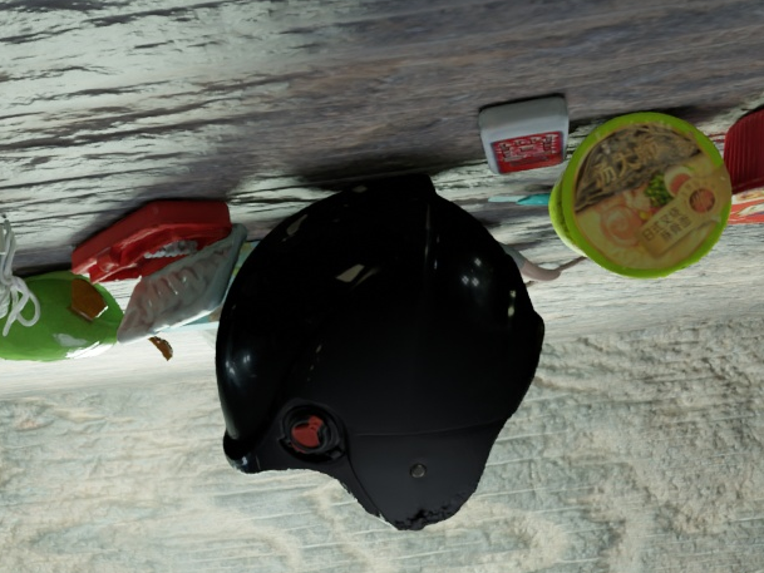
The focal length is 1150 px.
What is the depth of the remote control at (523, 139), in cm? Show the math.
Edges: (481, 140), (569, 125)
Physical span across the view ~ 6.0 cm
Apparent span = sqrt((569 - 481)**2 + (140 - 125)**2) = 89 px
Depth = focal length * physical span / apparent span = 1150 * 6.0 / 89 = 77.5 cm
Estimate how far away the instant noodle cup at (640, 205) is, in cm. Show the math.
Edges: (549, 198), (732, 198)
Physical span across the view ~ 13.1 cm
Apparent span = 732 - 549 = 183 px
Depth = focal length * physical span / apparent span = 1150 * 13.1 / 183 = 82.3 cm
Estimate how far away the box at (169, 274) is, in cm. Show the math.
Edges: (99, 283), (225, 202)
Physical span across the view ~ 12.6 cm
Apparent span = sqrt((225 - 99)**2 + (283 - 202)**2) = 150 px
Depth = focal length * physical span / apparent span = 1150 * 12.6 / 150 = 96.6 cm
